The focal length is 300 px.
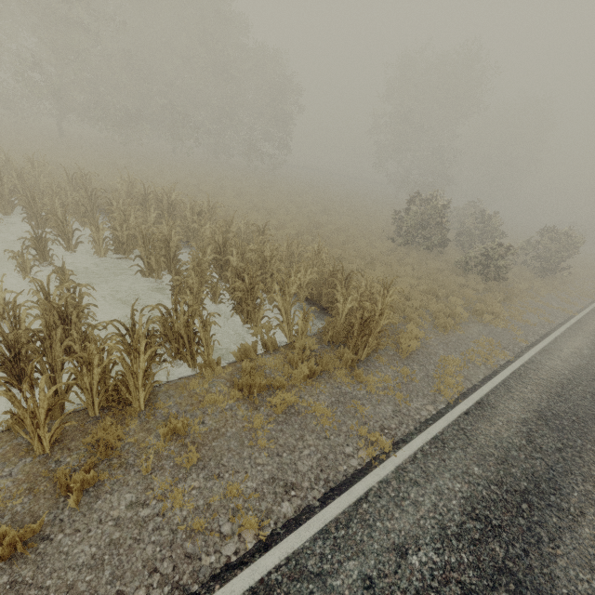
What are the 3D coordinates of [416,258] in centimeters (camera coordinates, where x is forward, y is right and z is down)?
(1695, 681, -220)

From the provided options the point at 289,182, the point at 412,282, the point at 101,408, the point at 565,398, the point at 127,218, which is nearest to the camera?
the point at 101,408

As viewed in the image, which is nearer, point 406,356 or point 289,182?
point 406,356

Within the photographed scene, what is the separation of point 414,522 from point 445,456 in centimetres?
162

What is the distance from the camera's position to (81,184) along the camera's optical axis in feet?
41.5

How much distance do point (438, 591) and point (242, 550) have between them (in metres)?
2.46

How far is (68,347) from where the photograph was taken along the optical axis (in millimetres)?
5824

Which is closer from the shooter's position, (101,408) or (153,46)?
(101,408)

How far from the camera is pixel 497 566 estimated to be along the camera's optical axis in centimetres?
403

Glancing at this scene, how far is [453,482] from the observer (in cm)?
503

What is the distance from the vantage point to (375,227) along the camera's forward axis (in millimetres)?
22203

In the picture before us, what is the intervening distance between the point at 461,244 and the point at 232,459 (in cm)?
2334

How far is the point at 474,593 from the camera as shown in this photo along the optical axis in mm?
3703

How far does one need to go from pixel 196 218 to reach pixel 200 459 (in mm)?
8534

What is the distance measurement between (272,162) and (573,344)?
1246 inches

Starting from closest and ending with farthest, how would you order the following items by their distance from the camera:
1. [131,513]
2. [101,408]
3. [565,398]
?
[131,513]
[101,408]
[565,398]

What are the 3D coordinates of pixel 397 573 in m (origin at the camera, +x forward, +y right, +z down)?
(3.73, 1.25, 3.46)

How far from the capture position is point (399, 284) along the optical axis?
13.1 meters

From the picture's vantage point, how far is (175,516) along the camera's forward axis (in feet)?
12.8

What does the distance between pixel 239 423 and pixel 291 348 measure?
8.96ft

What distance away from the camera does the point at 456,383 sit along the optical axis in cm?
787

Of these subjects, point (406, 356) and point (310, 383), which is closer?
point (310, 383)

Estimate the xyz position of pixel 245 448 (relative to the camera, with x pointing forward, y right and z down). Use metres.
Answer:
(4.96, -0.86, 2.52)
